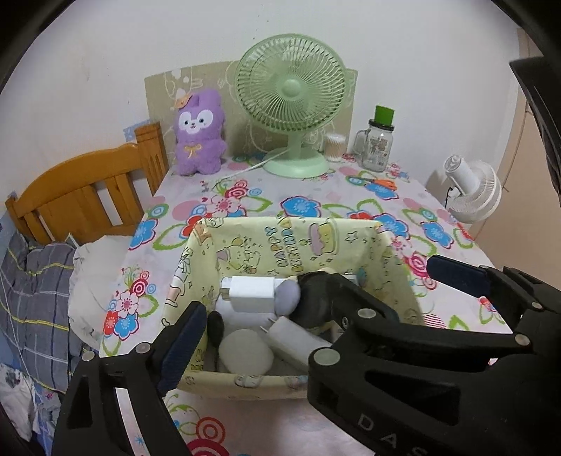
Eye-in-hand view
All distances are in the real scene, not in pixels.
Between the spot at [296, 340] and the spot at [444, 131], the distance is 94.7 centimeters.
Of the spot at [349, 296] and the spot at [124, 198], the more distant from the viewpoint is the spot at [124, 198].
The distance from the camera to the spot at [296, 340] is 17.1 centimeters.
The spot at [349, 296] and the spot at [235, 133] are 58.7 centimeters apart.
The distance of the spot at [124, 198] from the spot at [454, 238] is about 91.1 centimeters.
The z-distance from the camera to the spot at [138, 310] is 23.1 centimeters.
